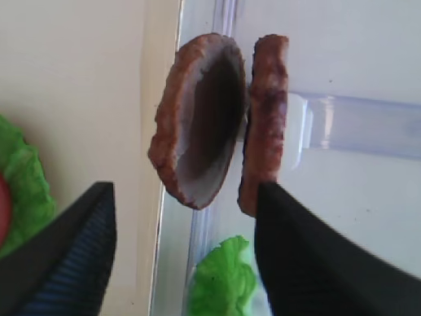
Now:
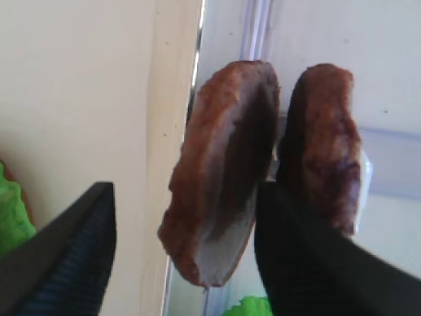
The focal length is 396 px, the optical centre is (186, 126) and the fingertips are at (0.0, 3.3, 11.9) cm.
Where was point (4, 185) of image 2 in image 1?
[24, 148]
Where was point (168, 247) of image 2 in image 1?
[154, 162]
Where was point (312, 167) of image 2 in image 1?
[253, 94]
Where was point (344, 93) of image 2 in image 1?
[279, 48]
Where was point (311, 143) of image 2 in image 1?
[253, 80]
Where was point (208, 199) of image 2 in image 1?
[183, 126]
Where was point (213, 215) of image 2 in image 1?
[187, 138]
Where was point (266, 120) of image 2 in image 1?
[232, 83]
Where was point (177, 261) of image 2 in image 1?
[161, 171]
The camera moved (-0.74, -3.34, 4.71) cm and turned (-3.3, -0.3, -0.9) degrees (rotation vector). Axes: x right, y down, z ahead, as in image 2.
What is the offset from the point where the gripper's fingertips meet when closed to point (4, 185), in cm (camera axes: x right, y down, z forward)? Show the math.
In image 1: (24, 148)
Lens distortion: small
With the camera's turn undone = (24, 148) rotated by (3.3, 0.3, 0.9) degrees = (26, 123)
Disparity in y = 123 − 185 = -62 px
Pixels from centre = 123 − 126 = -3 px
Depth = (focal length × move down − pixels from centre × move ahead) ÷ disparity = (396 × (-3.34) − (-3) × 4.71) ÷ (-62) = (-1322.64 − (-14.13)) ÷ (-62) = -1308.51 ÷ (-62) = 21.1 cm
Right of the camera = (x − centre x) × depth ÷ focal length = (4 − 186) × 21.1 ÷ 396 = -9.7 cm
Down from the camera = (y − centre y) × depth ÷ focal length = (185 − 126) × 21.1 ÷ 396 = 3.1 cm
Offset = (right, down, depth) − fingertips = (-9.7, 3.1, 21.1) − (0.0, 3.3, 11.9) = (-9.7, -0.2, 9.2) cm
Between the fingers? no
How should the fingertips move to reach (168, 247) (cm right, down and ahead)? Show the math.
In image 1: (154, 162)
Lens distortion: small
With the camera's turn undone = (154, 162) rotated by (3.3, 0.3, 0.9) degrees = (156, 139)
Disparity in y = 139 − 247 = -108 px
Pixels from centre = 139 − 126 = 13 px
Depth = (focal length × move down − pixels from centre × move ahead) ÷ disparity = (396 × (-3.34) − 13 × 4.71) ÷ (-108) = (-1322.64 − 61.23) ÷ (-108) = -1383.87 ÷ (-108) = 12.8 cm
Right of the camera = (x − centre x) × depth ÷ focal length = (168 − 186) × 12.8 ÷ 396 = -0.6 cm
Down from the camera = (y − centre y) × depth ÷ focal length = (247 − 126) × 12.8 ÷ 396 = 3.9 cm
Offset = (right, down, depth) − fingertips = (-0.6, 3.9, 12.8) − (0.0, 3.3, 11.9) = (-0.6, 0.6, 0.9) cm
Between the fingers? maybe
